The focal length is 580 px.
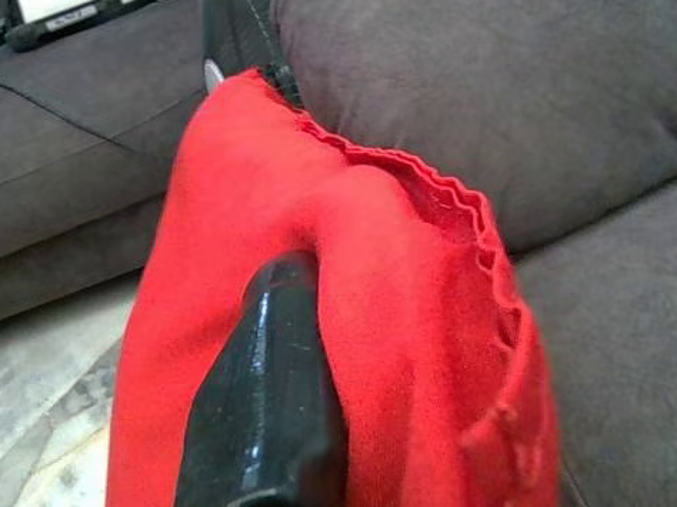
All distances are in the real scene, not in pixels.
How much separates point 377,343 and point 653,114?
0.862ft

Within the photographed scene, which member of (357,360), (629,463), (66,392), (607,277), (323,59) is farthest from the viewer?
(66,392)

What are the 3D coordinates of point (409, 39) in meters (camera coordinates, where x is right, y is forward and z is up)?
(0.034, 0.281, 0.105)

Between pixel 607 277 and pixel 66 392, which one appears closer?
pixel 607 277

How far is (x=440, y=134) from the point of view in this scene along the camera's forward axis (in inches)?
10.66

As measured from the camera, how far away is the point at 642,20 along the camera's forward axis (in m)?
0.275

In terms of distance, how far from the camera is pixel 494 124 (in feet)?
0.882

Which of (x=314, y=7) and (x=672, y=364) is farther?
(x=314, y=7)

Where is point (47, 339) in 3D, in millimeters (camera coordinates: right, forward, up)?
(-521, 1008, -154)

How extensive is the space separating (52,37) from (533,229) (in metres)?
0.892

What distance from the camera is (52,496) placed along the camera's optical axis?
2.537ft

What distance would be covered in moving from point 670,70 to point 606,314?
12.3 cm

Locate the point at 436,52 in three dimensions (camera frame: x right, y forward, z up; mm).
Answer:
(46, 276, 97)

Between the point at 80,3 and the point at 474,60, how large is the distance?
93.8 cm

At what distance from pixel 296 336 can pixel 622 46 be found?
269mm

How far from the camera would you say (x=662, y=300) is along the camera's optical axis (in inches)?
9.36

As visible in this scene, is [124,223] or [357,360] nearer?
[357,360]

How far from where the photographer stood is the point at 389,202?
89mm

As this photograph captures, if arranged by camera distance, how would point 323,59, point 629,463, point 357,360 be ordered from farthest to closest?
point 323,59, point 629,463, point 357,360

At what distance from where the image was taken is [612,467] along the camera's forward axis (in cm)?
21.1

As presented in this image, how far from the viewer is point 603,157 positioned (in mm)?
275

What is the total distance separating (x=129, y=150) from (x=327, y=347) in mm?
829

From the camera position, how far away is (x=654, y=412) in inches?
8.22
